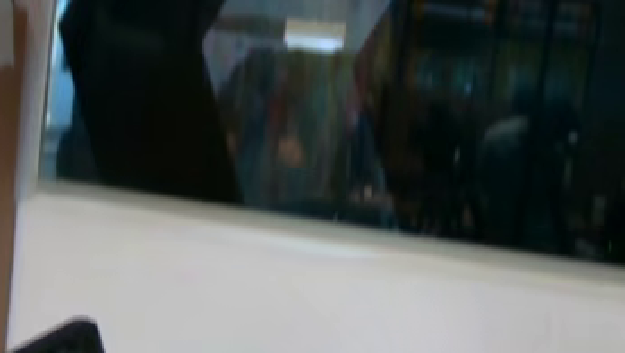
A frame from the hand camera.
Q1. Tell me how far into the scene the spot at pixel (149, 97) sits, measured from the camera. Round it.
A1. 81 cm

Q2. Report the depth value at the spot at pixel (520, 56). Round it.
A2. 70 cm

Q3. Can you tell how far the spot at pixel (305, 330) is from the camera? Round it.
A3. 77 cm

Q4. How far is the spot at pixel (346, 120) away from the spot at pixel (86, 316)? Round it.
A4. 44 cm

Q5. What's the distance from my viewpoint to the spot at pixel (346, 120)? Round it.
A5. 76 cm

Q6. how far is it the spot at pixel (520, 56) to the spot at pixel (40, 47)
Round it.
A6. 63 cm

